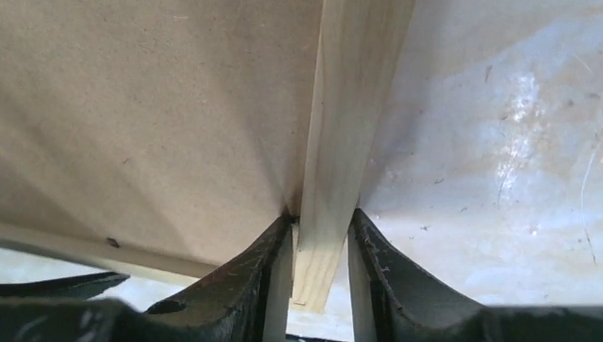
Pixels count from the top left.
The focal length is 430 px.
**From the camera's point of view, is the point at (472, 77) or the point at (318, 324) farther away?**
point at (318, 324)

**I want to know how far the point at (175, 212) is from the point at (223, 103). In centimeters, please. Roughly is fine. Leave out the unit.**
7

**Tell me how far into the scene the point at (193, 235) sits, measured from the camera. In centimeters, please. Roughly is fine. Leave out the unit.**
18

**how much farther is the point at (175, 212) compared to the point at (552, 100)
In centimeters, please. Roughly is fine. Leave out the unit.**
7

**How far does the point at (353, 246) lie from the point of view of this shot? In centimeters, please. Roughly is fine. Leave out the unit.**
13

